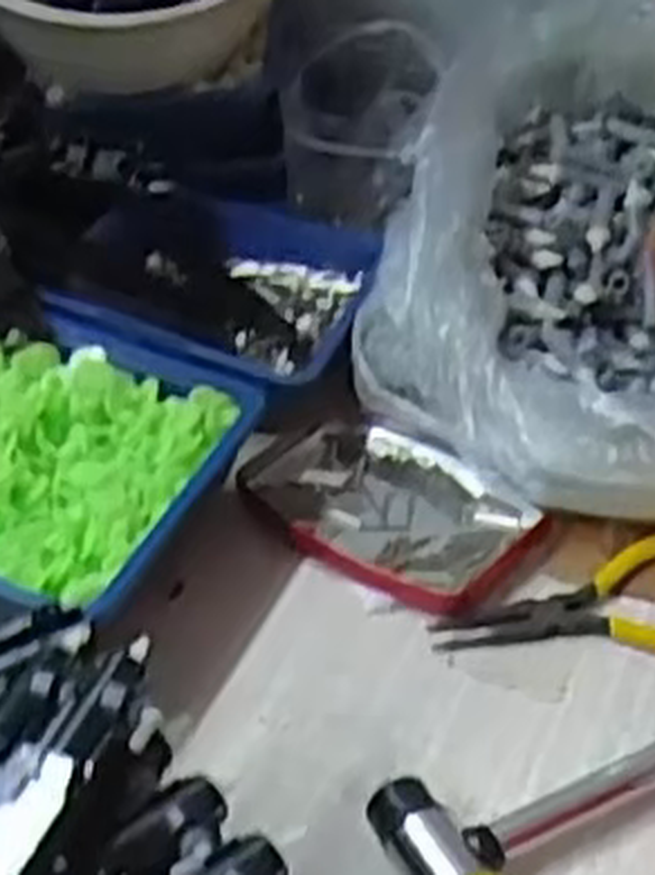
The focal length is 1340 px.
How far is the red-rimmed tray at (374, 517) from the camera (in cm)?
56.2
